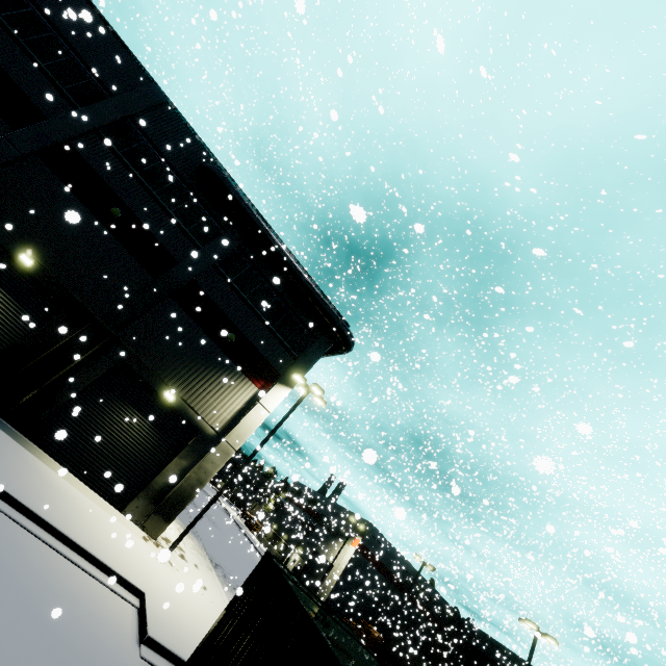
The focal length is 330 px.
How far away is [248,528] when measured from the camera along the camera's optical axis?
58375mm

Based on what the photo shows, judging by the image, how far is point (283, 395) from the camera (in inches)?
739

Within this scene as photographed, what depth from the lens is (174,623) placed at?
9.88m

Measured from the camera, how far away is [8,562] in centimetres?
721

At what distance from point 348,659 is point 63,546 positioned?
10042 millimetres

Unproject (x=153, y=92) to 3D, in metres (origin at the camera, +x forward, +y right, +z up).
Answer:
(17.36, -9.36, 12.56)

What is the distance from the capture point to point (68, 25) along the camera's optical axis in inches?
628

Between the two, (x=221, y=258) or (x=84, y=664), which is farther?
(x=221, y=258)

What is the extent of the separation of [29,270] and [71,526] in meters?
10.5

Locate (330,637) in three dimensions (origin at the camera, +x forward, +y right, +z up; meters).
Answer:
(3.44, -0.03, -3.15)

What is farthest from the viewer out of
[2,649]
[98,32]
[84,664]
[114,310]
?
[98,32]

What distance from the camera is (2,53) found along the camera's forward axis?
1451 centimetres

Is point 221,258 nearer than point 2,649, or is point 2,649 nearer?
point 2,649

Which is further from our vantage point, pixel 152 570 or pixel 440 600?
pixel 440 600

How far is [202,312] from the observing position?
1733cm

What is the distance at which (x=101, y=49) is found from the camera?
652 inches

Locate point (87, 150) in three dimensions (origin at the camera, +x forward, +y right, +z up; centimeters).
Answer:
(1567, -1153, 860)

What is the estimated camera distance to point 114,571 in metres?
9.77

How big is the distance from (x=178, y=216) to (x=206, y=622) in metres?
17.7

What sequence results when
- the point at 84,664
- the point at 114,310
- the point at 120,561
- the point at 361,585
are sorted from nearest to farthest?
the point at 84,664, the point at 120,561, the point at 114,310, the point at 361,585

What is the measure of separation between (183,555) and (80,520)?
24.0 feet

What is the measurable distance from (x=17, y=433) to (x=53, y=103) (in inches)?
574

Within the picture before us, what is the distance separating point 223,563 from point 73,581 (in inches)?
679
